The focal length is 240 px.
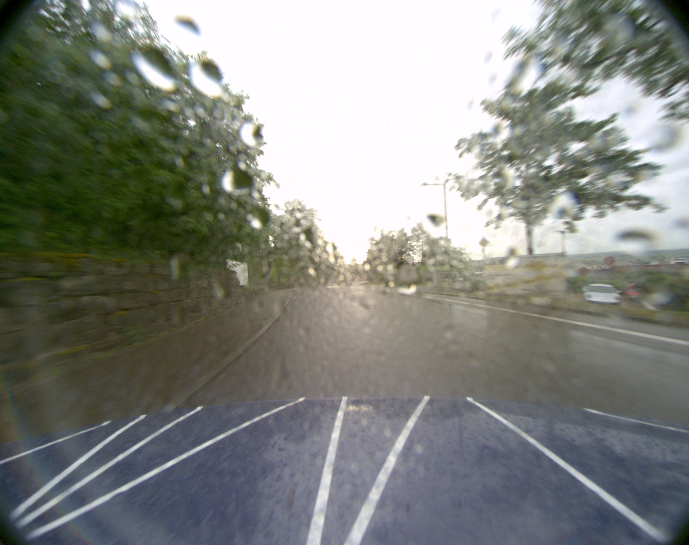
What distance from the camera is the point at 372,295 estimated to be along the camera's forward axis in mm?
17947

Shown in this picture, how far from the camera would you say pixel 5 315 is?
12.2 ft

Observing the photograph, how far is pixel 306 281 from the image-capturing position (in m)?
60.2

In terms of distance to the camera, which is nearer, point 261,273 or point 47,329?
point 47,329

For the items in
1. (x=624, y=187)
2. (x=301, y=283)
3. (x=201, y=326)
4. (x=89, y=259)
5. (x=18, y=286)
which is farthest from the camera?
(x=301, y=283)

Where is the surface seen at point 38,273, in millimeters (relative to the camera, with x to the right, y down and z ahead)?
(-5359, -23, 4219)

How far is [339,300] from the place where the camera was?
15777mm

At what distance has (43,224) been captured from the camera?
532 centimetres

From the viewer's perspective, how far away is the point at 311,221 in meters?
77.9

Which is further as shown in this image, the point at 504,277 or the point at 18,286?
the point at 504,277

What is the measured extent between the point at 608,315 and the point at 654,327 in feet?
3.54

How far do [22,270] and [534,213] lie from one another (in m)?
15.3

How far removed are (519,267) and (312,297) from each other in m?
13.3

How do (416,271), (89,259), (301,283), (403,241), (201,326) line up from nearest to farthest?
(89,259)
(201,326)
(416,271)
(301,283)
(403,241)

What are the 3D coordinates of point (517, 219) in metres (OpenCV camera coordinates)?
(9.19, -2.94, 12.91)

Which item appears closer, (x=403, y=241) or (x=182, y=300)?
(x=182, y=300)

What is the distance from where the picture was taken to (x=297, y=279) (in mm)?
50462

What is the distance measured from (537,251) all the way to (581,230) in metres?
1.88

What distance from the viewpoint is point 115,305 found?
5625 mm

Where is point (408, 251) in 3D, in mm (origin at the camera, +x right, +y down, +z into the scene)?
(20117, -7559, 77840)

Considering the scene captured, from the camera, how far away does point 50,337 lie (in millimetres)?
4187

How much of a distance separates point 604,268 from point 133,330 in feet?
147

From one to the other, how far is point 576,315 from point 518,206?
17.8ft
